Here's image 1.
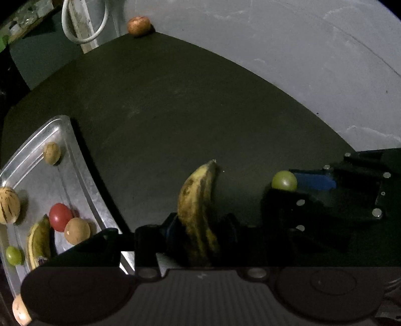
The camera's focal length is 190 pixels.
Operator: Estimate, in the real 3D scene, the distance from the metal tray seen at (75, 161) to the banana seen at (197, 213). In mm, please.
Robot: 155
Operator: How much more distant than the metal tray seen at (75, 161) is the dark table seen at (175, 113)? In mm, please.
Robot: 53
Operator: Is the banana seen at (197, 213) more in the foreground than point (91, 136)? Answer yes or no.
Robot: yes
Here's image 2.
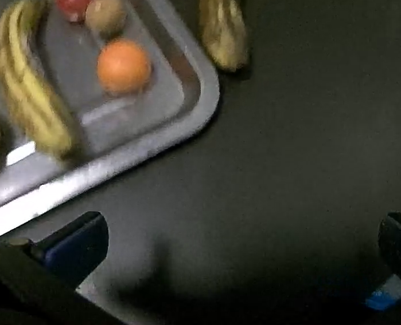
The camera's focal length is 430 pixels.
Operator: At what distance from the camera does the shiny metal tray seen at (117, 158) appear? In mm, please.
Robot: 239
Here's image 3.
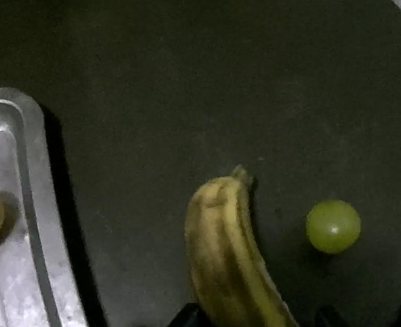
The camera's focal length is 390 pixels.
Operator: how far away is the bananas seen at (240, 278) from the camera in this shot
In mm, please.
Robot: 144
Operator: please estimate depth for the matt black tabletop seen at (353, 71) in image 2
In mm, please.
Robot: 287
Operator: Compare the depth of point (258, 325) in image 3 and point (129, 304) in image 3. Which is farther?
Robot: point (129, 304) in image 3
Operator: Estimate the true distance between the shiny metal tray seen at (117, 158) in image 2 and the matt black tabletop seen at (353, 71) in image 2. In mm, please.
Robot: 176
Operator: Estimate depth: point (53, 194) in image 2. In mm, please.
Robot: 229
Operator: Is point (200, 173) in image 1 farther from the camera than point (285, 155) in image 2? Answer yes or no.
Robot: no
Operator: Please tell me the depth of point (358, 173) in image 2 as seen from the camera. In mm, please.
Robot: 256
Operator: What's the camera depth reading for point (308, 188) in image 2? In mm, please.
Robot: 252
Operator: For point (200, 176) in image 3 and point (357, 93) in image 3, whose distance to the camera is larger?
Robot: point (357, 93) in image 3
